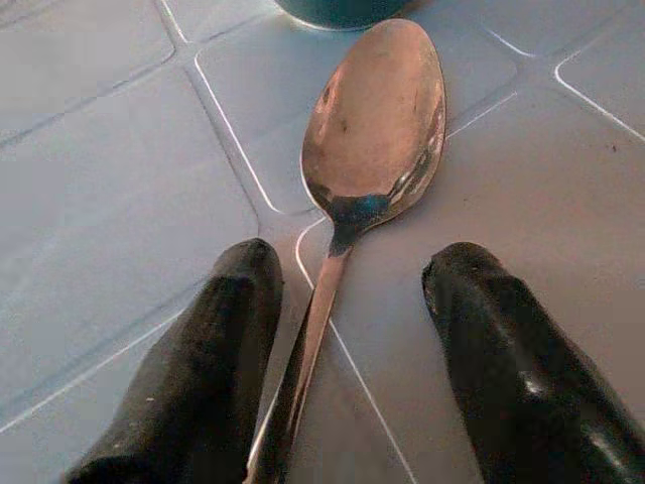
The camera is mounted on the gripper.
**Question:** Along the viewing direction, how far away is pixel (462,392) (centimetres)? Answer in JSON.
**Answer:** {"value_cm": 8.2}

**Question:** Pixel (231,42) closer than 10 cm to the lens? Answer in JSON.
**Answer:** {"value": false}

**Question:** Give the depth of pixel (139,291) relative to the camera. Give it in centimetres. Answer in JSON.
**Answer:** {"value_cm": 11.3}

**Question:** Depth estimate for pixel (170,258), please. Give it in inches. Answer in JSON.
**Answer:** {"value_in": 4.6}

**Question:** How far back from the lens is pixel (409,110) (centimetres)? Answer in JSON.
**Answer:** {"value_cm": 12.3}

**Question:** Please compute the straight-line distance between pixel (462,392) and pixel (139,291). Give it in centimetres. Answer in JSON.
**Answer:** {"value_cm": 8.6}

